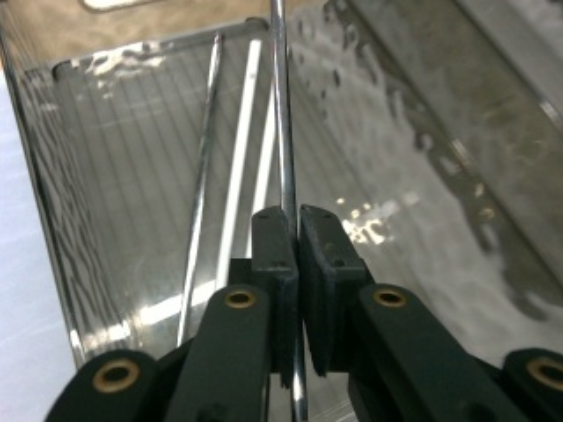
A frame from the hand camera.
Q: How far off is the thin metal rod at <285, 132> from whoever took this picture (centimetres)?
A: 11.8 centimetres
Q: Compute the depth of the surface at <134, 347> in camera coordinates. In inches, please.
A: 6.9 inches
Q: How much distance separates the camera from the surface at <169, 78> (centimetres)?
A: 24.2 centimetres
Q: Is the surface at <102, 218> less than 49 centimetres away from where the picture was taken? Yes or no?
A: yes
